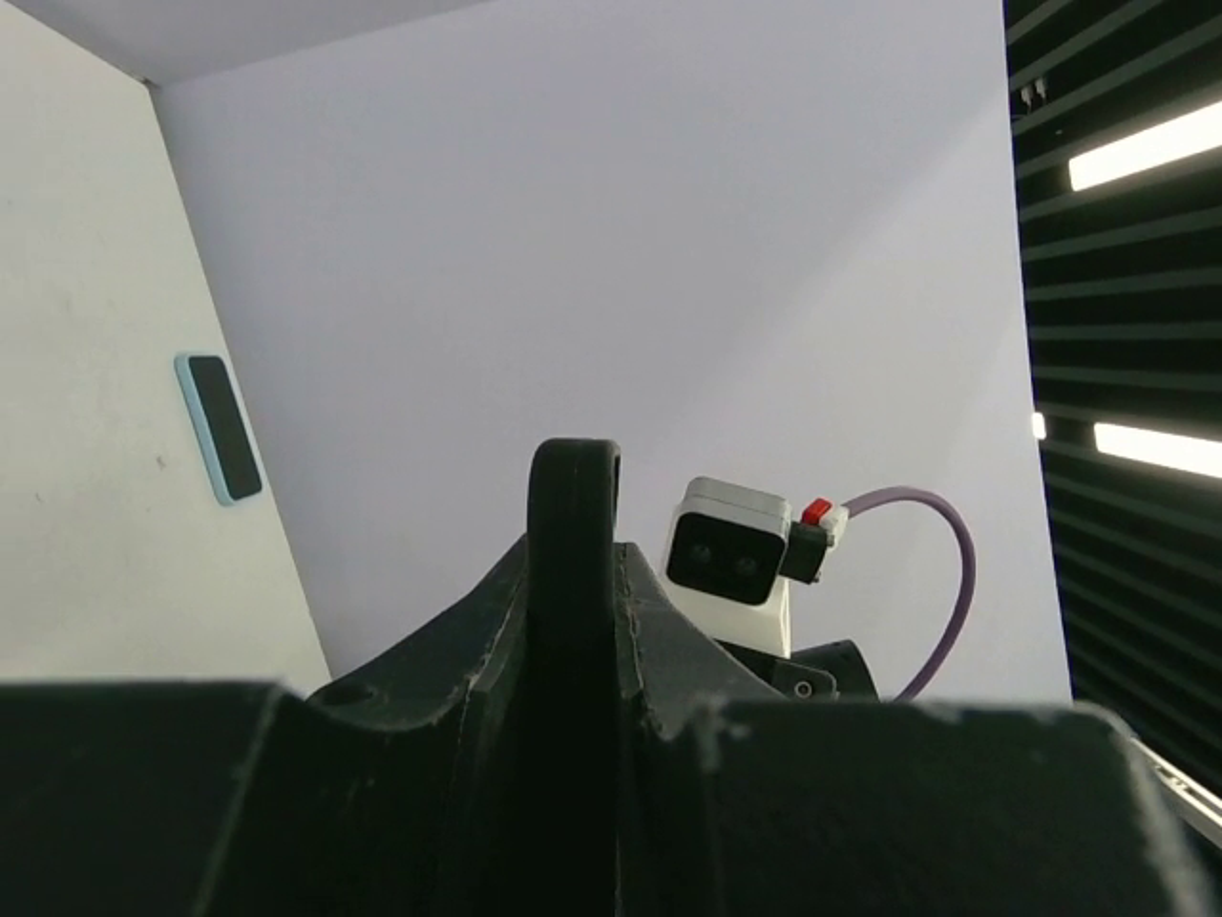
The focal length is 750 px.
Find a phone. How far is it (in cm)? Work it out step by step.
Location: (201, 373)
Edges: (197, 355), (241, 499)
Span in pixels = sqrt((241 - 197)**2 + (499 - 355)**2) = 151 px
Physical span ~ 14.7 cm
Depth = focal length * physical span / span in pixels = 750 * 14.7 / 151 = 73.0 cm
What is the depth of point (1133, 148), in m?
2.140
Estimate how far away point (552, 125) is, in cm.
84.3
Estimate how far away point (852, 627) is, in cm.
98.0
